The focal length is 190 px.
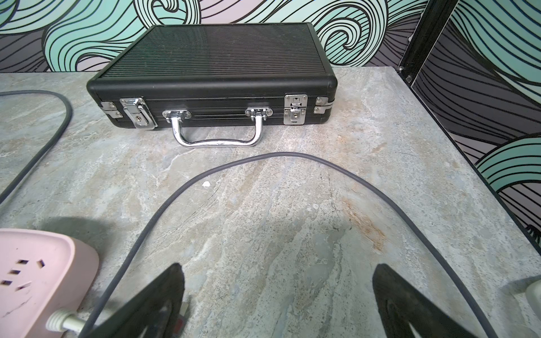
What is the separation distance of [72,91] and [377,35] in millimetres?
578

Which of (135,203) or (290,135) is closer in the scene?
(135,203)

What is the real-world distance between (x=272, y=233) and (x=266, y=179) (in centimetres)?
6.2

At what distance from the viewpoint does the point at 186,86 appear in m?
0.23

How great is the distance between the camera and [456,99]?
0.30 metres

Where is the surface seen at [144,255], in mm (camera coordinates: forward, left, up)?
(171, 118, -75)

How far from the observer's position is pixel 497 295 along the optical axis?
0.518ft

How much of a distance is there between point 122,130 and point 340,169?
30.7cm

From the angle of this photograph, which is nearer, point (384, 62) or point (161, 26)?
point (161, 26)

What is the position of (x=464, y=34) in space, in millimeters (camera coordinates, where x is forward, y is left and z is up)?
(290, -290, 190)

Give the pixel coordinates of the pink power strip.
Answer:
[44,272]

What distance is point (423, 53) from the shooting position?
36.4cm

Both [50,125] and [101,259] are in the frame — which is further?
[50,125]

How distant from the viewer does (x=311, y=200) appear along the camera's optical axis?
8.26 inches

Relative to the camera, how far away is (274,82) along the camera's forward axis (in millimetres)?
234

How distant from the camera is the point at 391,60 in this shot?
1.364ft

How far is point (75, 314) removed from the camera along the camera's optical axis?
142 mm

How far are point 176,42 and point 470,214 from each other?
45.2 cm
